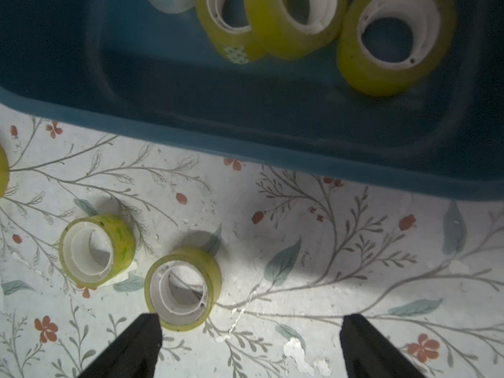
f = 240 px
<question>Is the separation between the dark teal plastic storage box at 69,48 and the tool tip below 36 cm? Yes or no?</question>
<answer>yes</answer>
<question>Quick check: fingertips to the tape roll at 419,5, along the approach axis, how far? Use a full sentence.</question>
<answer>Counting only the direction the gripper points, the tape roll at 419,5 is ahead of the jaw tips by 0.075 m.</answer>
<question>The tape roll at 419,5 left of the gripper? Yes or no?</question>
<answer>no</answer>
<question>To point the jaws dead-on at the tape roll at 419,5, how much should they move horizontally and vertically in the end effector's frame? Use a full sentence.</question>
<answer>To center the tape roll at 419,5 on the tool axis, the gripper moves 0.078 m right and 0.110 m up.</answer>
